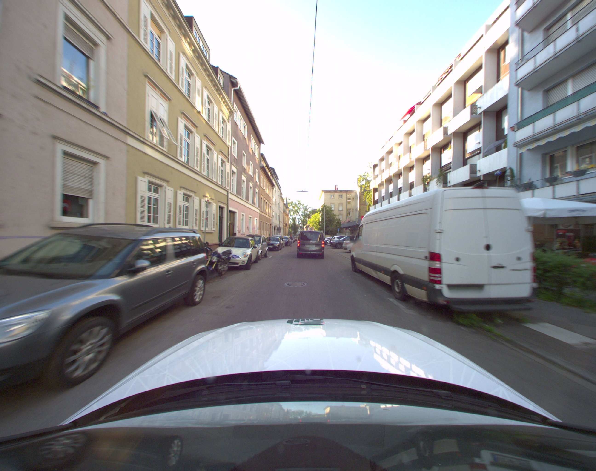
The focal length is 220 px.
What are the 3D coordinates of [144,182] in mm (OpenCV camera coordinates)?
(-6018, -1938, 8520)

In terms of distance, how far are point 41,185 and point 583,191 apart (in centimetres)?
1608

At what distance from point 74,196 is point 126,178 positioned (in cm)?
157

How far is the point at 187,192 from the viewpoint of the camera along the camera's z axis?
462 inches

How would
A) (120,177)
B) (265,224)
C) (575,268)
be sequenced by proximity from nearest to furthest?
(575,268)
(120,177)
(265,224)

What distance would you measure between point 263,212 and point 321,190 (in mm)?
37096

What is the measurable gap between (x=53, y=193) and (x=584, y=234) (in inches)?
798

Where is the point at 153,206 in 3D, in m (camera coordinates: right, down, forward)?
(-6.24, -1.15, 9.38)

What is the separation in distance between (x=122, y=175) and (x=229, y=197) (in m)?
10.6

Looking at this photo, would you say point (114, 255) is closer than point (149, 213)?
Yes

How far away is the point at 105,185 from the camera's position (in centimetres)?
690

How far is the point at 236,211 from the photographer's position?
2021 centimetres

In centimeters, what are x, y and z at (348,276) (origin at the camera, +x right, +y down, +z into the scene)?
(173, 155, 832)

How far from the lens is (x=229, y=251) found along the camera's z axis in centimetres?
874

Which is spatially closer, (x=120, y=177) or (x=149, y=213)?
(x=120, y=177)

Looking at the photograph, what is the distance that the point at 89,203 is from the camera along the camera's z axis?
22.5 ft

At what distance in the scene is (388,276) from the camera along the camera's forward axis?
20.0 feet

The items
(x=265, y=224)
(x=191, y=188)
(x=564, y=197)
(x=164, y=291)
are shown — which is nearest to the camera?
(x=164, y=291)

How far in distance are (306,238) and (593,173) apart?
12488mm

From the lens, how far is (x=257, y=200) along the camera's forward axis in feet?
96.1

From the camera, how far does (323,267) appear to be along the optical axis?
1083 cm

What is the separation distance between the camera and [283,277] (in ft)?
25.9
